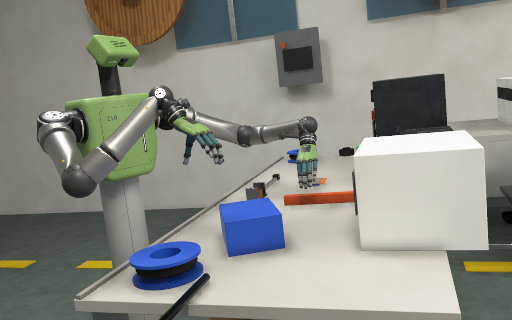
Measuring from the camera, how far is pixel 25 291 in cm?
354.8

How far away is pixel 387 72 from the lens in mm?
4707

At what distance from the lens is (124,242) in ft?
5.731

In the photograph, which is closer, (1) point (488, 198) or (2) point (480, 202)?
(2) point (480, 202)

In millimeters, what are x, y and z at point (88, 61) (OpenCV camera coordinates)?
(-2034, -1196, 5703)

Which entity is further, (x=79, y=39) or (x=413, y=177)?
(x=79, y=39)

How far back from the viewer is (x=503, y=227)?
3733 mm

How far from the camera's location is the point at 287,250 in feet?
4.216

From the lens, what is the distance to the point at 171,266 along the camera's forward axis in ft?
3.645

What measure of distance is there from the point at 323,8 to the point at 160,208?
9.830ft

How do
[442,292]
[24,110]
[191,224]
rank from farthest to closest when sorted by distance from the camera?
[24,110] → [191,224] → [442,292]

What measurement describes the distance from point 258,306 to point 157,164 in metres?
4.848

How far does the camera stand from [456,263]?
314.9cm

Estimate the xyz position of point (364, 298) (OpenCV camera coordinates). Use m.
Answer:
(0.220, 0.281, 0.952)

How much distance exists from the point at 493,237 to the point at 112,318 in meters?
3.230

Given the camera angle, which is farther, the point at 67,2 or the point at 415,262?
the point at 67,2

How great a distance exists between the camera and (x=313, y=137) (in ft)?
5.721

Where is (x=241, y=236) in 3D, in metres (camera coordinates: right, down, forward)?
(-0.040, 0.209, 1.282)

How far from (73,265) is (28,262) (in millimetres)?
513

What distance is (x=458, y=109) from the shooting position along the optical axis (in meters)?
4.571

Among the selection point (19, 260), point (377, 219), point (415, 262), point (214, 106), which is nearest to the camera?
point (415, 262)

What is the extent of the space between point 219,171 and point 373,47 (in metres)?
2.165

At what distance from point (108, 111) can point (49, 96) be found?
4.861 meters
